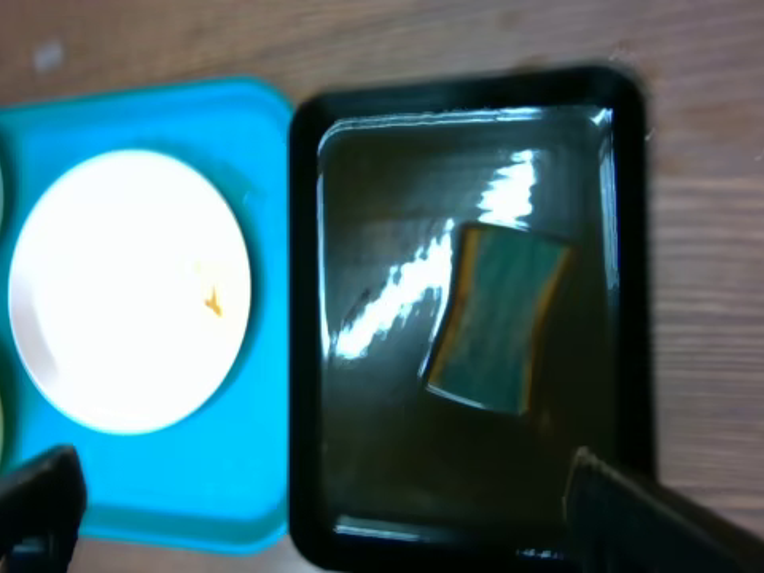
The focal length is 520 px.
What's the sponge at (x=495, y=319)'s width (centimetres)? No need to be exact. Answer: 5 centimetres
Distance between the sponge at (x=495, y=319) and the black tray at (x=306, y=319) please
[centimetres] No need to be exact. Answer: 11 centimetres
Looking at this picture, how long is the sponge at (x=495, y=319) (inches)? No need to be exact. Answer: 4 inches
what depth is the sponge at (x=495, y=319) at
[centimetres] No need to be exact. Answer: 30 centimetres
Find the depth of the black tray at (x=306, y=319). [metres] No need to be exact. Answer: 0.32 metres
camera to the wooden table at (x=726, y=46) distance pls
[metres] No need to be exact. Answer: 0.28 metres
